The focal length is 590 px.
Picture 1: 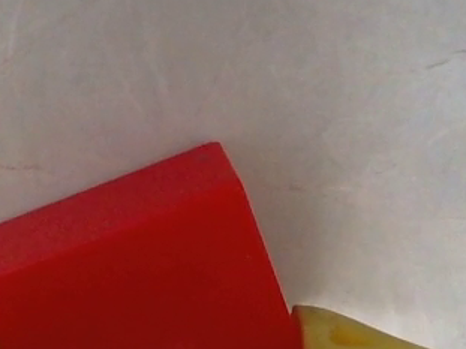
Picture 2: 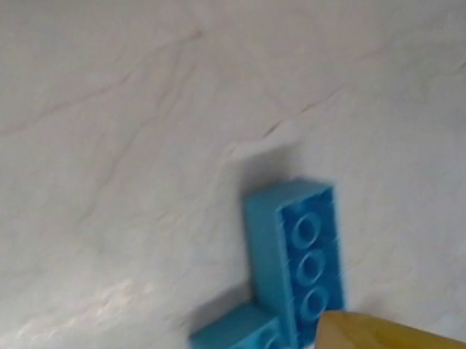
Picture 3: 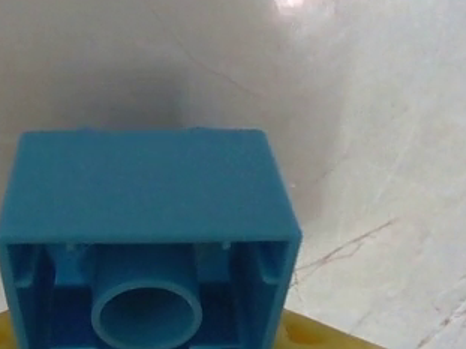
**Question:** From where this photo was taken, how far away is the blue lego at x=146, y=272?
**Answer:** The blue lego at x=146, y=272 sits 0.068 m from the camera.

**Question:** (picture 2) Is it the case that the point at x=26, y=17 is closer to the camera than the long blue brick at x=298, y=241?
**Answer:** yes

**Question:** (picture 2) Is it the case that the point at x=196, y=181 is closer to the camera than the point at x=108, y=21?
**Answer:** no

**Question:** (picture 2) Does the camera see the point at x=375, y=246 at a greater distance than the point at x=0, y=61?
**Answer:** yes

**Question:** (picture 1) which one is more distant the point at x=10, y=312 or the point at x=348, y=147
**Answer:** Comparing the point at x=348, y=147 and the point at x=10, y=312, the more distant object is the point at x=348, y=147.

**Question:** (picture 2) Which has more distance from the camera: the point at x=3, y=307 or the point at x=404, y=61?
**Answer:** Of the pair the point at x=404, y=61 and the point at x=3, y=307, the one farther out is the point at x=404, y=61.

